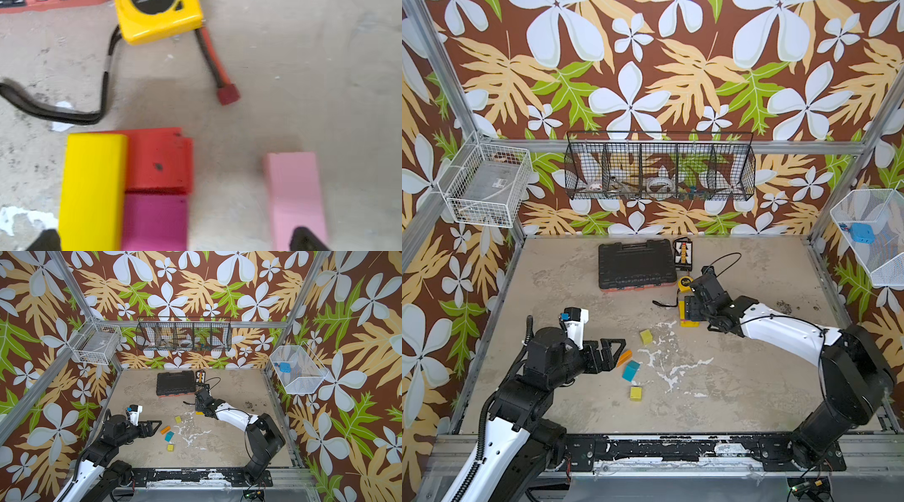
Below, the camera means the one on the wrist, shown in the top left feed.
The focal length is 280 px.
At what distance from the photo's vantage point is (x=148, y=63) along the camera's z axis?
0.675ft

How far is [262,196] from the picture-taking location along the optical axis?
0.653 feet

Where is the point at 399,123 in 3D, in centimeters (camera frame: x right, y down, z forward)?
(13.3, -0.3, 20.7)

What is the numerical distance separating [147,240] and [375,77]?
7.19 inches

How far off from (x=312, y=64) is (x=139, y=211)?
15.1cm

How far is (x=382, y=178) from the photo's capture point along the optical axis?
20.3cm

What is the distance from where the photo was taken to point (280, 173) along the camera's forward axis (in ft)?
0.610

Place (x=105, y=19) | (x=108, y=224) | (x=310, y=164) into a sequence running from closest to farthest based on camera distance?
(x=108, y=224), (x=310, y=164), (x=105, y=19)

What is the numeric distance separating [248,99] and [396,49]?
0.112 m

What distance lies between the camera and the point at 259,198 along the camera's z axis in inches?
7.84

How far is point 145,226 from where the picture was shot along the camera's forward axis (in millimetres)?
152

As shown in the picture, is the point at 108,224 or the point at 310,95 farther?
the point at 310,95

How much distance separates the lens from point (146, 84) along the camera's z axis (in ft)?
0.670

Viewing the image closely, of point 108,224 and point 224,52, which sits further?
point 224,52

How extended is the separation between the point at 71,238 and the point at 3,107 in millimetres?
123

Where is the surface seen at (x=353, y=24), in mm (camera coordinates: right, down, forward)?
(112, -71, 214)

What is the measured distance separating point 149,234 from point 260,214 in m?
0.079

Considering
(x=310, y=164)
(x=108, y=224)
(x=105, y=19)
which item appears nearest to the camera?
(x=108, y=224)

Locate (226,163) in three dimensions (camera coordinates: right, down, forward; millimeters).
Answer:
(16, 23, 200)

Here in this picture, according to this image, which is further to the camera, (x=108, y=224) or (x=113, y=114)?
(x=113, y=114)

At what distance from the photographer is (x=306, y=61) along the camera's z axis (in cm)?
21.0

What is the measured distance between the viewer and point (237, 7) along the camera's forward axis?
0.213 meters

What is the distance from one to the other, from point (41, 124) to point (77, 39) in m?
0.065
